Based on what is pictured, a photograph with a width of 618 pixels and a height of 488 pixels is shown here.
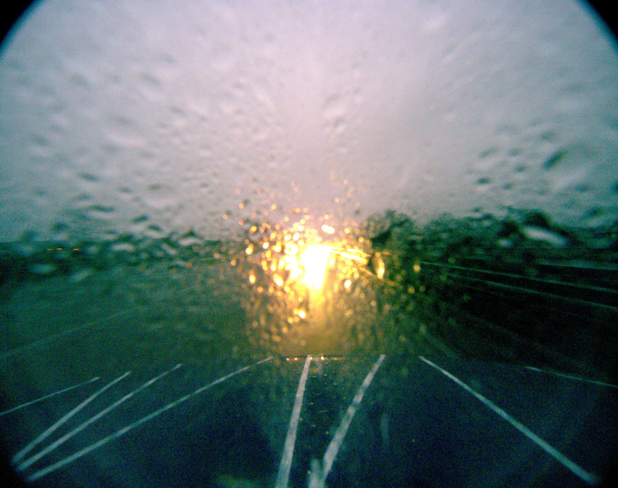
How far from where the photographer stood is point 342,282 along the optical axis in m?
9.46

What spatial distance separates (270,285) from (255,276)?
2.95 m

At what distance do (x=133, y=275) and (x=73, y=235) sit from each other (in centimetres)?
1285

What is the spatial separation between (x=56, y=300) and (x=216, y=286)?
528 cm

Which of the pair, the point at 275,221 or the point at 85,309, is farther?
the point at 275,221

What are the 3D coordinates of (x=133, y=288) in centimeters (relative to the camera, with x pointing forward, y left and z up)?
(963, 785, -188)

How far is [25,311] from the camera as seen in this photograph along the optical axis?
6481 millimetres

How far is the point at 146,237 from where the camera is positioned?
105ft

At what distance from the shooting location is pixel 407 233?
151ft

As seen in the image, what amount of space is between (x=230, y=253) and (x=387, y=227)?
47.9 metres

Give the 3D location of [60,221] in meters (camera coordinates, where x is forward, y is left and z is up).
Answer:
(20.89, 24.00, 2.43)

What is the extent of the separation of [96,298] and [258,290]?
5.78 metres

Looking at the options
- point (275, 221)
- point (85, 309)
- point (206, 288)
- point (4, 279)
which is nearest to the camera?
point (85, 309)

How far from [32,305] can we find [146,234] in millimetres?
29322

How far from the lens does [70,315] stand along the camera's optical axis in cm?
600

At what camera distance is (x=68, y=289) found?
10.1 meters

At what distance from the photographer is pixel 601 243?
28.7m

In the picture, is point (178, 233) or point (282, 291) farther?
point (178, 233)

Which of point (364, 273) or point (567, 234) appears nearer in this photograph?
point (364, 273)

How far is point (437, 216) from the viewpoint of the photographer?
251 ft

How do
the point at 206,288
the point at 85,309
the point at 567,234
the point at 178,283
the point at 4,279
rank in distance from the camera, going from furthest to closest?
1. the point at 567,234
2. the point at 4,279
3. the point at 178,283
4. the point at 206,288
5. the point at 85,309

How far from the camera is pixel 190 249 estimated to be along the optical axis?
168ft

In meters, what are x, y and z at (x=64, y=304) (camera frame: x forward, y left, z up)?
(7.08, 8.01, -1.90)
